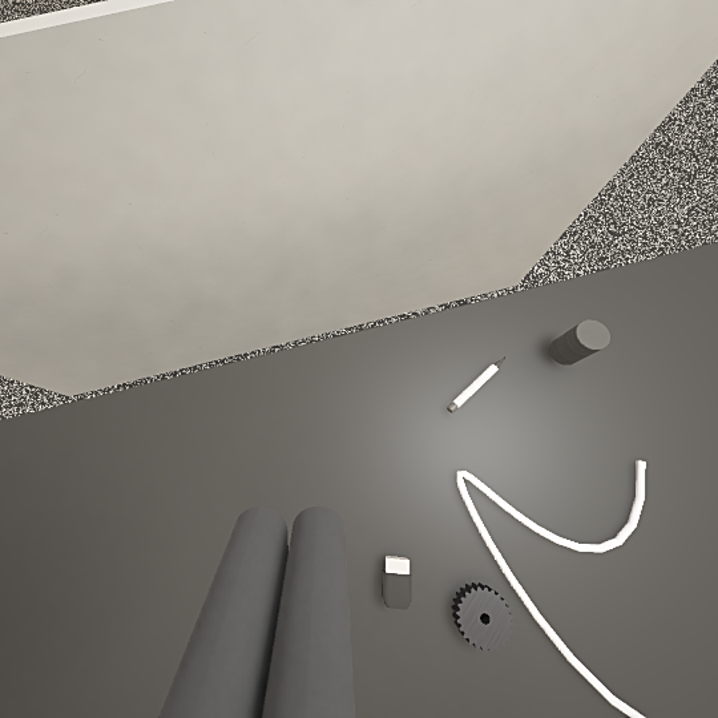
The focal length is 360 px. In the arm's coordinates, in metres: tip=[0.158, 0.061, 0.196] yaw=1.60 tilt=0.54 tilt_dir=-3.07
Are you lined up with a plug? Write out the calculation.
Plug: at (396, 583)
Going straight down, the gripper lands at: (331, 494)
Error right in the image ~ 0.057 m
Error up in the image ~ -0.072 m
Image right, in the arm's axes = (cos(yaw), sin(yaw)) = (cos(1.60), sin(1.60)) = (-0.029, 1.000)
Image up, in the arm's axes = (-sin(yaw), cos(yaw)) = (-1.000, -0.029)
Move = error right * image right + error up * image up = 0.057 * (-0.029, 1.000) + (-0.072) * (-1.000, -0.029) = (0.070, 0.059) m
Target = tip + move = (0.158, 0.061) + (0.070, 0.059) = (0.228, 0.120) m
Distance to move = sqrt(0.070**2 + 0.059**2) = 0.092 m
Lined up (within 0.02 m)? 0.092 >= 0.02, so no
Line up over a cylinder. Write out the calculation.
Cylinder: at (580, 342)
Going straight down, the gripper lands at: (331, 494)
Error right in the image ~ 0.239 m
Error up in the image ~ 0.137 m
Image right, in the arm's axes = (cos(yaw), sin(yaw)) = (cos(1.60), sin(1.60)) = (-0.029, 1.000)
Image up, in the arm's axes = (-sin(yaw), cos(yaw)) = (-1.000, -0.029)
Move = error right * image right + error up * image up = 0.239 * (-0.029, 1.000) + 0.137 * (-1.000, -0.029) = (-0.144, 0.235) m
Target = tip + move = (0.158, 0.061) + (-0.144, 0.235) = (0.014, 0.296) m
Distance to move = sqrt((-0.144)**2 + 0.235**2) = 0.276 m
Already lined up (within 0.02 m)? 0.276 >= 0.02, so no
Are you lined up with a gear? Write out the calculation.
Gear: at (487, 625)
Going straight down, the gripper lands at: (331, 494)
Error right in the image ~ 0.130 m
Error up in the image ~ -0.103 m
Image right, in the arm's axes = (cos(yaw), sin(yaw)) = (cos(1.60), sin(1.60)) = (-0.029, 1.000)
Image up, in the arm's axes = (-sin(yaw), cos(yaw)) = (-1.000, -0.029)
Move = error right * image right + error up * image up = 0.130 * (-0.029, 1.000) + (-0.103) * (-1.000, -0.029) = (0.099, 0.133) m
Target = tip + move = (0.158, 0.061) + (0.099, 0.133) = (0.257, 0.194) m
Distance to move = sqrt(0.099**2 + 0.133**2) = 0.166 m
Lined up (within 0.02 m)? 0.166 >= 0.02, so no
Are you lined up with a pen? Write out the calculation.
Pen: at (474, 386)
Going straight down, the gripper lands at: (331, 494)
Error right in the image ~ 0.149 m
Error up in the image ~ 0.106 m
Image right, in the arm's axes = (cos(yaw), sin(yaw)) = (cos(1.60), sin(1.60)) = (-0.029, 1.000)
Image up, in the arm's axes = (-sin(yaw), cos(yaw)) = (-1.000, -0.029)
Move = error right * image right + error up * image up = 0.149 * (-0.029, 1.000) + 0.106 * (-1.000, -0.029) = (-0.110, 0.146) m
Target = tip + move = (0.158, 0.061) + (-0.110, 0.146) = (0.048, 0.207) m
Distance to move = sqrt((-0.110)**2 + 0.146**2) = 0.183 m
Lined up (within 0.02 m)? 0.183 >= 0.02, so no
